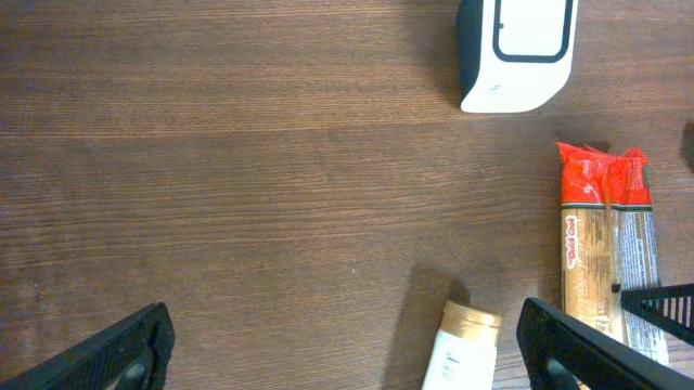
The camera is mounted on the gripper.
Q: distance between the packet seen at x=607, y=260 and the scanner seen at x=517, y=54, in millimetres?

Approx. 207 mm.

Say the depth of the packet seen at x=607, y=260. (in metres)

Approx. 0.324 m.

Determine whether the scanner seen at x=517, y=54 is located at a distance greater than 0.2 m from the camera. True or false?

True.

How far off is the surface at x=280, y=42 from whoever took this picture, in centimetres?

Approx. 35.2 cm.

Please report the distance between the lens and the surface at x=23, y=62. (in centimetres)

Approx. 31.7 cm.

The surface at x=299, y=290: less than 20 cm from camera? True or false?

False.

